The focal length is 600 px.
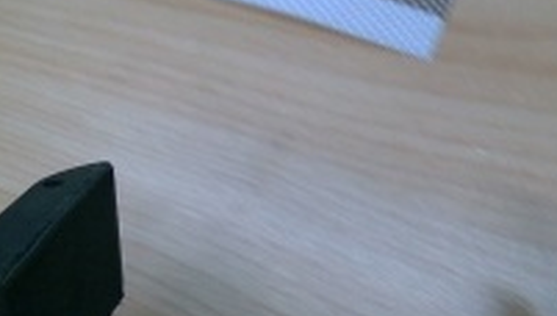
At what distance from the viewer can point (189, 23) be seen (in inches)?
5.97

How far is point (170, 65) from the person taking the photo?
5.70 inches

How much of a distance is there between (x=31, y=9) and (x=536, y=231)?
0.132 m

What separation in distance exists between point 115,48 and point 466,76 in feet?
0.280

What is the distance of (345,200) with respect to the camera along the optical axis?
12.5 cm

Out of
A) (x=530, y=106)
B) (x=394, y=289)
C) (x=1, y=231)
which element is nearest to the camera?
(x=1, y=231)

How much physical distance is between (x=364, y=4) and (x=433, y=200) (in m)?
0.057

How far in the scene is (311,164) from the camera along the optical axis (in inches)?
5.12

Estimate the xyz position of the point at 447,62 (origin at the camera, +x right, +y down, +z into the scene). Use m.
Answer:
(0.041, -0.023, 0.144)

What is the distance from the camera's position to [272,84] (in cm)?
14.1

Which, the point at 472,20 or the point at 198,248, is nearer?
the point at 198,248

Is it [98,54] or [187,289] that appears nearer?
[187,289]

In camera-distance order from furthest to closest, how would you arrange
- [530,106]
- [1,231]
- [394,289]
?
1. [530,106]
2. [394,289]
3. [1,231]

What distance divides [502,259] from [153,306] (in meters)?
0.069

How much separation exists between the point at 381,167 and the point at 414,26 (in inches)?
1.65

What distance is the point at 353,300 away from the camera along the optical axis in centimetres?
11.4

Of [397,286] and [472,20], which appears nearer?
[397,286]

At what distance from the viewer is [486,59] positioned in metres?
0.144

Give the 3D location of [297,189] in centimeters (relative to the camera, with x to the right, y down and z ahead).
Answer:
(0.4, 0.7, 12.7)

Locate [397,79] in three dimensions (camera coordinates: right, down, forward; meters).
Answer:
(0.028, -0.019, 0.142)

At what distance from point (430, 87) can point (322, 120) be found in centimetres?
2.7

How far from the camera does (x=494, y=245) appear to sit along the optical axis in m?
0.120

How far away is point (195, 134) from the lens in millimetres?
134
